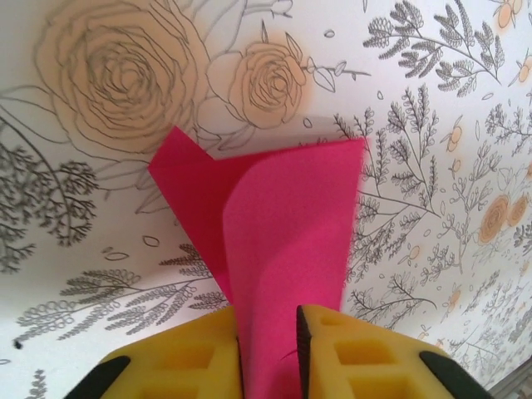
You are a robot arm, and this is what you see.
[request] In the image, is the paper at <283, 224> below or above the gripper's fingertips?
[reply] above
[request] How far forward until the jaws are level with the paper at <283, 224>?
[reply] 0.030m
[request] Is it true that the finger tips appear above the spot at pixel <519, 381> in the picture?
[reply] yes
